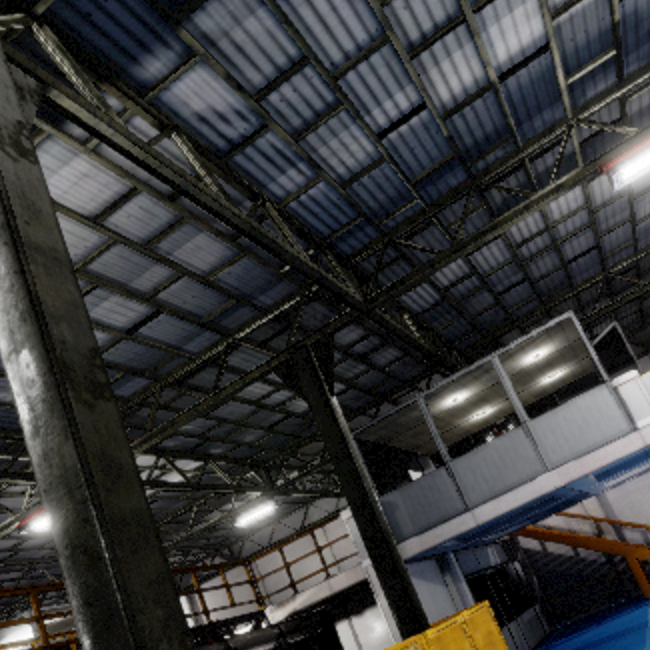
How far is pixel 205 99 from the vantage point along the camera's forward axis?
882cm

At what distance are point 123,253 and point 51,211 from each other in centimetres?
555

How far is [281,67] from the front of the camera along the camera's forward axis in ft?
28.8

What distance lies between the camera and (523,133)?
1142 centimetres

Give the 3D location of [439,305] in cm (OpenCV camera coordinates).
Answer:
(287, -42, 1583)

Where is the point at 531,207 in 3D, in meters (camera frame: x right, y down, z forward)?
(3.63, -1.99, 11.28)

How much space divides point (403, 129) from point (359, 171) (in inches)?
37.7

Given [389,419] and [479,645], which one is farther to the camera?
[389,419]

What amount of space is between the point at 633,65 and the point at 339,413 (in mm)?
7719

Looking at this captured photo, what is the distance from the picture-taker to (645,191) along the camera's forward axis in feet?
47.9

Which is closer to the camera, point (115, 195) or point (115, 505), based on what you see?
point (115, 505)

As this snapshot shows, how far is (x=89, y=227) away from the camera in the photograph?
9.88 metres

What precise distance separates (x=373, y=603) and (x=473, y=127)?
522 inches

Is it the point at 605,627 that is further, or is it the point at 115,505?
the point at 605,627

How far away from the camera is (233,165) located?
9887 mm

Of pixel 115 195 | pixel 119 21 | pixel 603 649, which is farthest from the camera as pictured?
pixel 603 649

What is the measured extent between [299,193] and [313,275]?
126 cm

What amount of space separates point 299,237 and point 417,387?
1029cm

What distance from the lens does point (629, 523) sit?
21.7m

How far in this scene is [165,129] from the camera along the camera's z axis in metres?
8.77

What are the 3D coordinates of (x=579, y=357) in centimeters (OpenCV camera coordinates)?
(699, 88, 1688)

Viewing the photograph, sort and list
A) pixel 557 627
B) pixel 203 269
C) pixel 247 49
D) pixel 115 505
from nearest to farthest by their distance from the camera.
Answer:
pixel 115 505 < pixel 247 49 < pixel 203 269 < pixel 557 627

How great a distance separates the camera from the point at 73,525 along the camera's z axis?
390 cm
